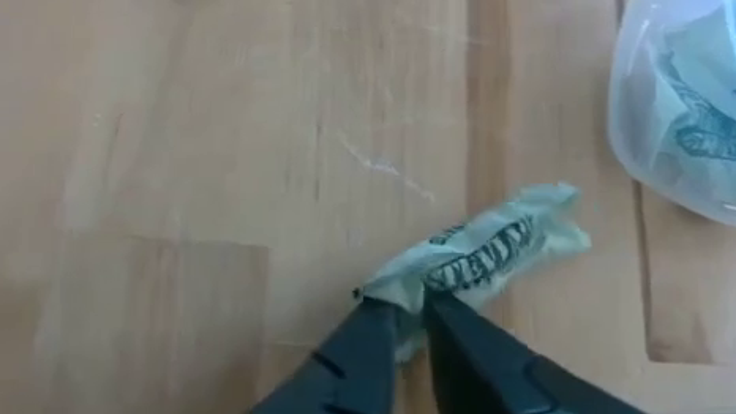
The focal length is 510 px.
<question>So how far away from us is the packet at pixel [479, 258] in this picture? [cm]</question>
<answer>About 10.8 cm from the camera.</answer>
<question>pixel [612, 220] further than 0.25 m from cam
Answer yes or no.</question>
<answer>No</answer>
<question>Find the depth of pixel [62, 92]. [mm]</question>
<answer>Looks like 113 mm.</answer>
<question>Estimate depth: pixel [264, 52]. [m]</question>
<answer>About 0.123 m.</answer>
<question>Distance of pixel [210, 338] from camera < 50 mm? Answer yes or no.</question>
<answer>No</answer>
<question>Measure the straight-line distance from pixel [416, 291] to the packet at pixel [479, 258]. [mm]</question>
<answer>Best guess: 15 mm.</answer>
